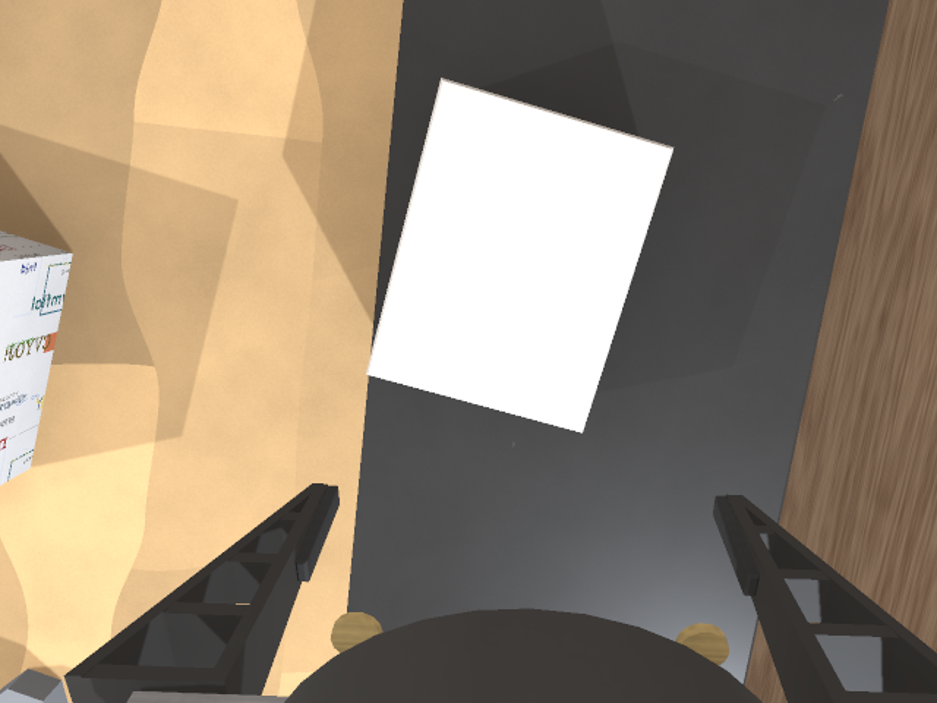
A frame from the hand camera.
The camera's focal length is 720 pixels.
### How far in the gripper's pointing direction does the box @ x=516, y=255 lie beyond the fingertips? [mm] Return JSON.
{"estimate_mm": 117}

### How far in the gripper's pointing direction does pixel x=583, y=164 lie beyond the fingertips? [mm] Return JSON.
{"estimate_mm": 124}

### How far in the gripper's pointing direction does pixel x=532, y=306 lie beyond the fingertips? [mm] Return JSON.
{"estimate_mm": 114}

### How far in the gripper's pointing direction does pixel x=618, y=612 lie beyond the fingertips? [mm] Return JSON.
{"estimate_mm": 130}

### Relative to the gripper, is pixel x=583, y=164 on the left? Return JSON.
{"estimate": false}

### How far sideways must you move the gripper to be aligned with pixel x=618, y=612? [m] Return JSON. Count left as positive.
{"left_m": -0.042}

